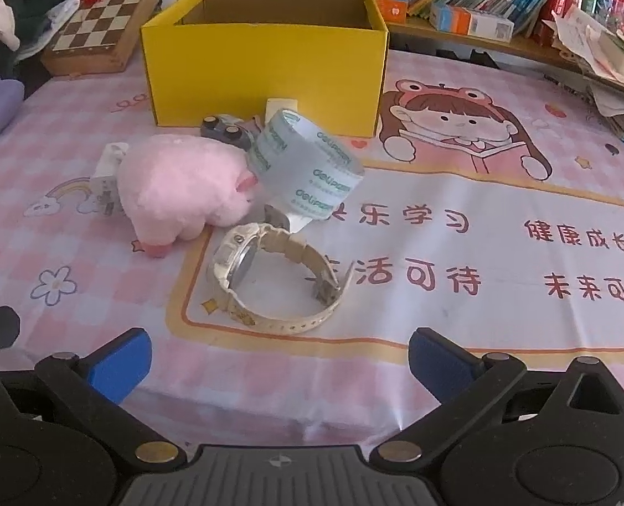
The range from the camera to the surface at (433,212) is 346 mm.
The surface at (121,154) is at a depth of 313 mm.
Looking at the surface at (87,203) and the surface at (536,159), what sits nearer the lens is the surface at (87,203).
